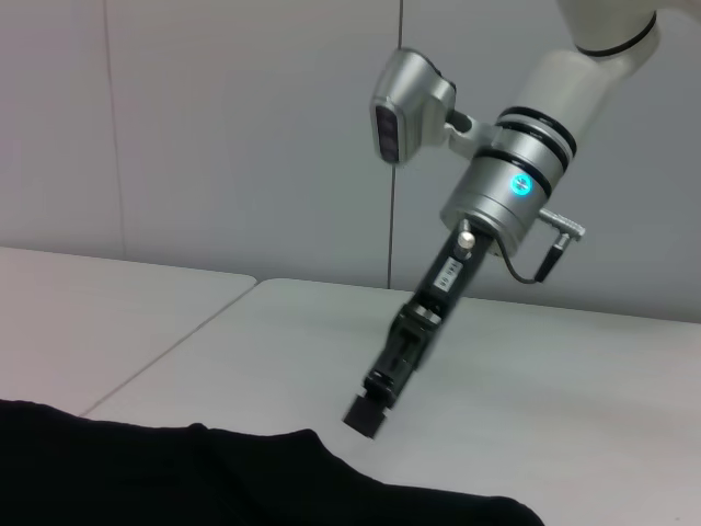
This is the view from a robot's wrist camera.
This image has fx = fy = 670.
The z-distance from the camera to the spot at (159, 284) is 0.827 meters.
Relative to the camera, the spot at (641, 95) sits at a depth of 0.711 meters.
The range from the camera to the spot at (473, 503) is 0.409 meters.
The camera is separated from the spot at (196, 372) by 0.604 meters.
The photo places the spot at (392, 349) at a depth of 0.426 meters.
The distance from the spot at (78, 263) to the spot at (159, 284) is 0.143 meters.
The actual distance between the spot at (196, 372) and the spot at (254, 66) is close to 0.390 meters.
